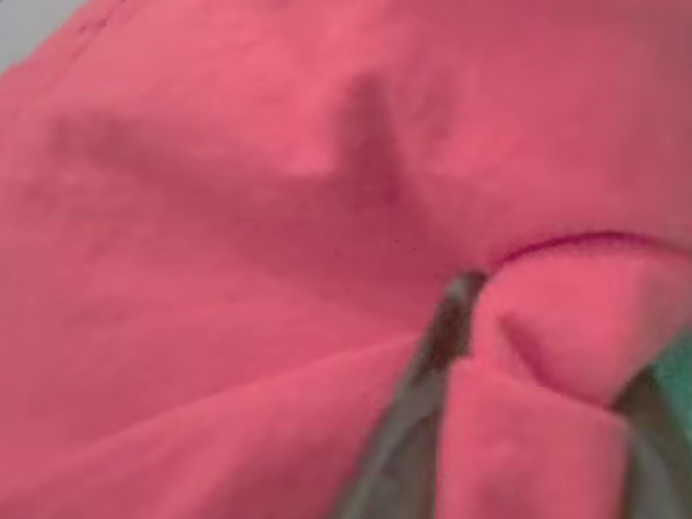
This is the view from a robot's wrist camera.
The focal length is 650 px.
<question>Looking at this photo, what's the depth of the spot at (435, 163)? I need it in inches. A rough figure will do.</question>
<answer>3</answer>
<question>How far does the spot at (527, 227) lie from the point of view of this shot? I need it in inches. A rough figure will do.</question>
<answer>3</answer>
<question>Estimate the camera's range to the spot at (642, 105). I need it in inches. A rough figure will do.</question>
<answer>3</answer>
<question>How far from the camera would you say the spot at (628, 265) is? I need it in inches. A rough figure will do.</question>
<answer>3</answer>
